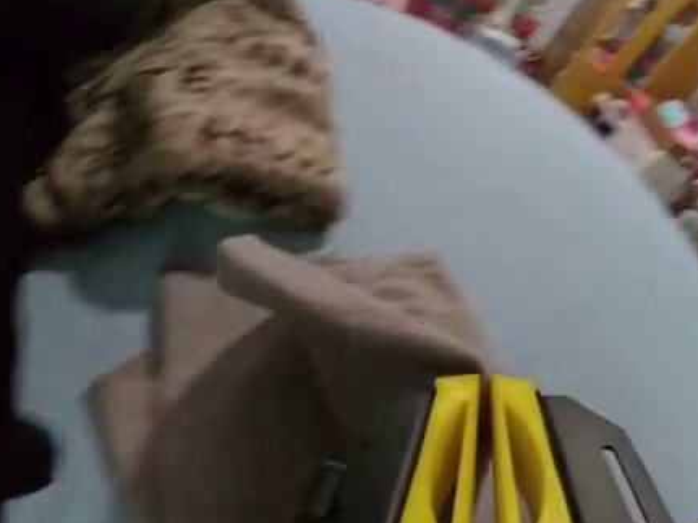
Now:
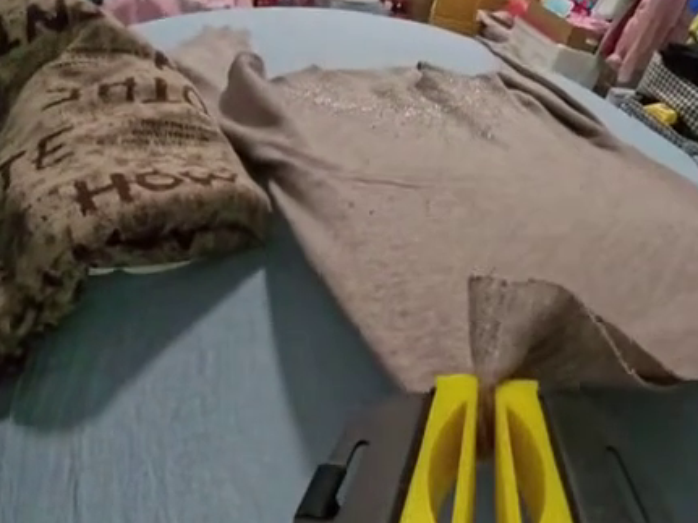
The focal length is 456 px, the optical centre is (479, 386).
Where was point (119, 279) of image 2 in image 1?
[201, 210]
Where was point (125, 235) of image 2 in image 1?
[226, 179]
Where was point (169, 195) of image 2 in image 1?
[274, 164]
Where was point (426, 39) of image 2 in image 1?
[537, 102]
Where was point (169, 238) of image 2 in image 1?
[256, 197]
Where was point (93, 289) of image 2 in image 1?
[177, 207]
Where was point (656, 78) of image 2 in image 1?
out of view
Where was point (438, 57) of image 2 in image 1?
[541, 121]
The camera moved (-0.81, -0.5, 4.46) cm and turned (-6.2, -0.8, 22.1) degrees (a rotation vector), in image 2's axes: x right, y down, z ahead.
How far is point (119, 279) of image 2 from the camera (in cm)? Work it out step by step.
In image 1: (201, 210)
Lens distortion: too large to triangulate
Depth: about 26.4 cm
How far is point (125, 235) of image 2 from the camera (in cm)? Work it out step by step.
In image 1: (226, 179)
Lens distortion: too large to triangulate
Depth: about 20.7 cm
